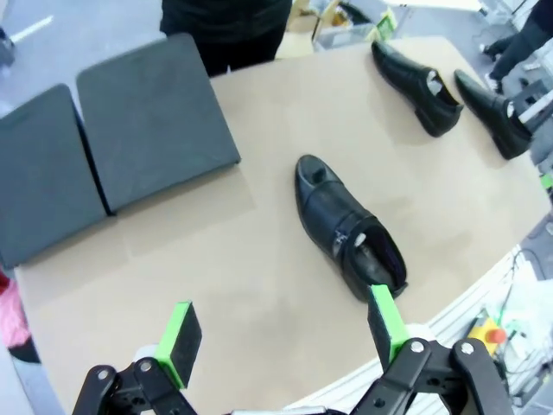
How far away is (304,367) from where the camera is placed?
451 mm

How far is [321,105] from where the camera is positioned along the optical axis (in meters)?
0.597

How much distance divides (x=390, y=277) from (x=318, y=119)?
0.323m

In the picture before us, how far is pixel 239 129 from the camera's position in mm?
555

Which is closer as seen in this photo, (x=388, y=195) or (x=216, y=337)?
(x=216, y=337)

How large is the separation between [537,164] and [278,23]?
2256 mm

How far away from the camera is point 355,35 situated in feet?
5.703

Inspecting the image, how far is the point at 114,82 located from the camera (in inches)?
16.87

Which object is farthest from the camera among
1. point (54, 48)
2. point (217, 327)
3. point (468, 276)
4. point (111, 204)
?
point (54, 48)

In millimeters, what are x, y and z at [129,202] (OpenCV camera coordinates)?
(-220, -14, 427)

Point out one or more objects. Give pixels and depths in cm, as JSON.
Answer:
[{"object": "stand", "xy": [149, 123], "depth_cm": 44.1}]

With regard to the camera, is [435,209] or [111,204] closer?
[111,204]

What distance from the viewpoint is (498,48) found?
6.804 ft

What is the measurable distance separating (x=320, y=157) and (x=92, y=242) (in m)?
0.426

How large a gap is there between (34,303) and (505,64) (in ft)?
10.195

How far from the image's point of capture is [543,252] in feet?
5.204

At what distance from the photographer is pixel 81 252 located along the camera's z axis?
1.478ft

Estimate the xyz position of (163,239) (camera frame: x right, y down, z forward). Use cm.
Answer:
(-18.4, 4.4, 47.9)
